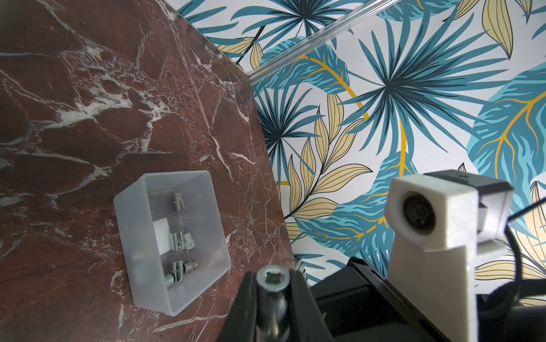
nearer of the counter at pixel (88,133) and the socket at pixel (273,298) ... The socket
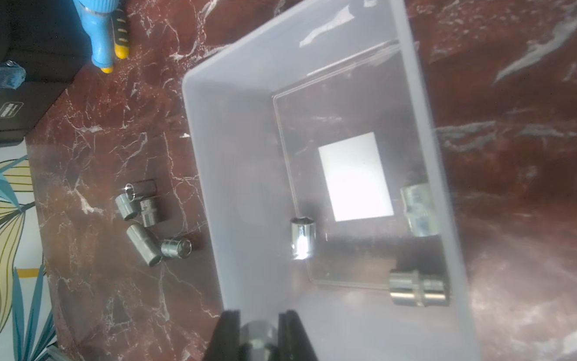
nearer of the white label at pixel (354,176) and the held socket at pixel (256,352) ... The held socket
